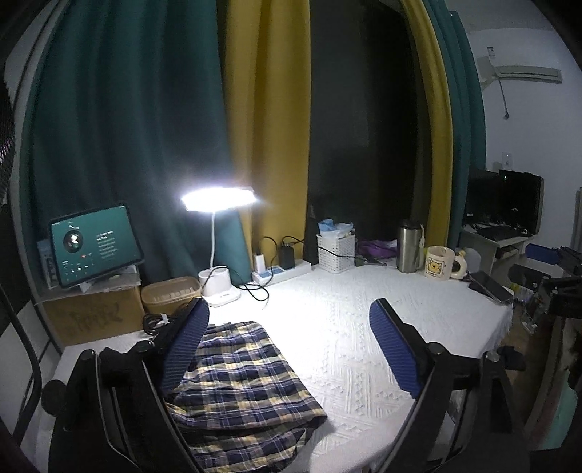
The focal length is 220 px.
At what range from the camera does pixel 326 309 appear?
537mm

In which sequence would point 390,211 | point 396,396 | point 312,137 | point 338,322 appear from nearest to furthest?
point 396,396 → point 338,322 → point 312,137 → point 390,211

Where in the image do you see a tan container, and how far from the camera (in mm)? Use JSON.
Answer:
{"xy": [171, 291], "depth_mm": 507}

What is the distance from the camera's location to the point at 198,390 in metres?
0.258

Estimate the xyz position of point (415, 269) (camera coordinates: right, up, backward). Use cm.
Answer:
(41.5, -9.1, -64.4)

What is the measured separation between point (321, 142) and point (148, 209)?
58.5 cm

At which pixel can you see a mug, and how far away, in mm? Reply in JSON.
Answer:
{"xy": [440, 262], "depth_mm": 554}

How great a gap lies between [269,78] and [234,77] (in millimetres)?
117

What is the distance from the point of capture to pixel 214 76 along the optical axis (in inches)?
14.96

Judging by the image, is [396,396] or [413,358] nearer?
[413,358]

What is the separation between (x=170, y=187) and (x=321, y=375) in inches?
20.28

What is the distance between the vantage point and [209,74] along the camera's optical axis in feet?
1.221

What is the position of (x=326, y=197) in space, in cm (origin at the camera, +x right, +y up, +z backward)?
(13.4, 15.6, -77.1)

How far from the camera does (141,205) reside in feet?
1.474

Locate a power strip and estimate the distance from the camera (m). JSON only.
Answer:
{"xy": [280, 269], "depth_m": 0.702}

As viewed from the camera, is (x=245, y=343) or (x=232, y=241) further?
(x=232, y=241)

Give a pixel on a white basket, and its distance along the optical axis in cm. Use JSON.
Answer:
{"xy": [335, 251], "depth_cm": 67.8}

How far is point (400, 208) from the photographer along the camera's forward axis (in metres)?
0.908

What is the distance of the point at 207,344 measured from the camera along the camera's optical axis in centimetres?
35.7

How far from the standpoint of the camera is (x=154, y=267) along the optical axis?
522mm

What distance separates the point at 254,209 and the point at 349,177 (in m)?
0.395

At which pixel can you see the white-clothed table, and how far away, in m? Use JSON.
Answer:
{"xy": [346, 328], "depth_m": 0.462}

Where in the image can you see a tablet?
[95,244]
